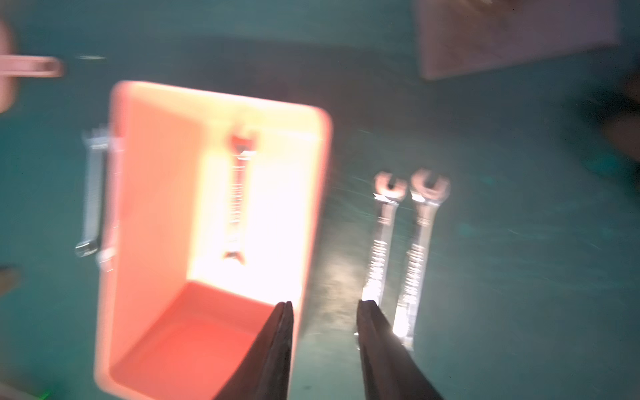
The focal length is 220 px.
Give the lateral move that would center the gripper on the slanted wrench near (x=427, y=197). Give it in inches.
Right by 4.0 in.
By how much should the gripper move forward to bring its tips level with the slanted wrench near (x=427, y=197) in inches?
4.9 in.
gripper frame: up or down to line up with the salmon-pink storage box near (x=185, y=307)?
Down.
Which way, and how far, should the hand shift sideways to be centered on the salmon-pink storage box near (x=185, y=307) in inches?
Left by 6.0 in.
